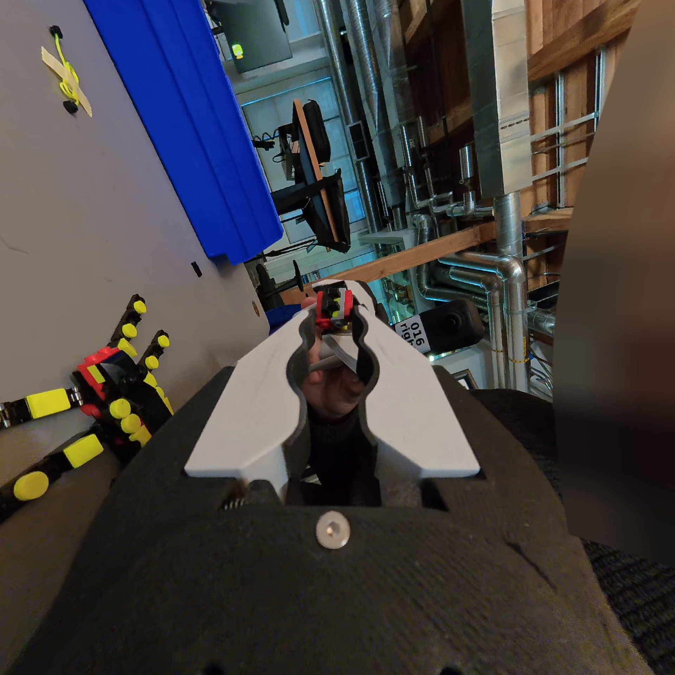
Ranking point (25, 627) and point (416, 35) by depth, the farther comes out as point (416, 35).
The 3D distance between point (271, 421) and point (124, 241) comes to 199 mm.
Depth-wise, of point (375, 21) and point (271, 421), the nearer is point (271, 421).
The camera is separated from point (38, 380) by 108 mm.
Point (25, 627) and point (416, 35) sit about 5373 mm from each other.
